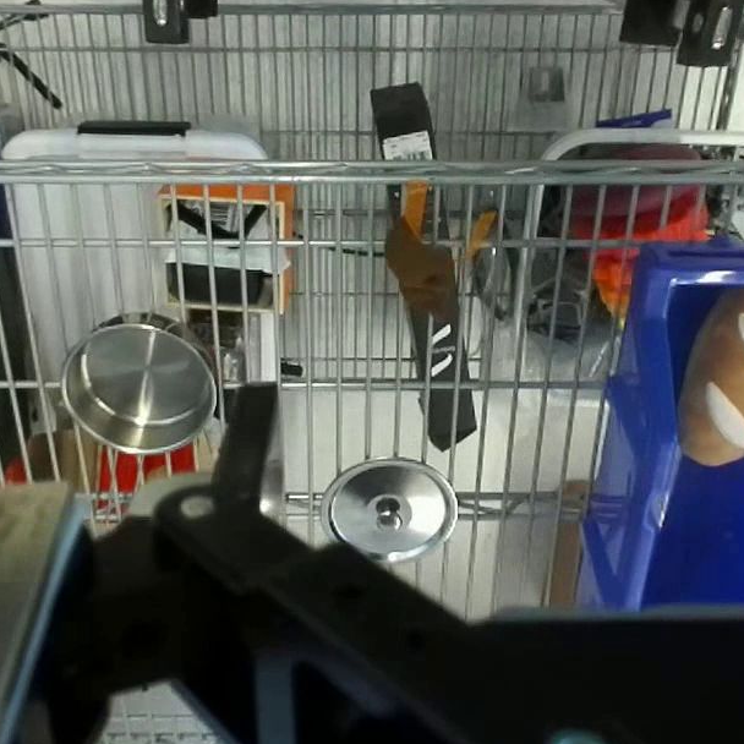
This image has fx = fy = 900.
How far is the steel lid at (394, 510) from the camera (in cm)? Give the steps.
Real span ≈ 9.2 cm
Edges: (323, 510), (455, 510)
Span in pixels = 455 - 323 = 132 px
Distance = focal length * real span / span in pixels = 900 * 9.2 / 132 = 62.7 cm
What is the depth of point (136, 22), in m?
1.185
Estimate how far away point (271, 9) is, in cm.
113.8
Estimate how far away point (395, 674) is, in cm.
8.0
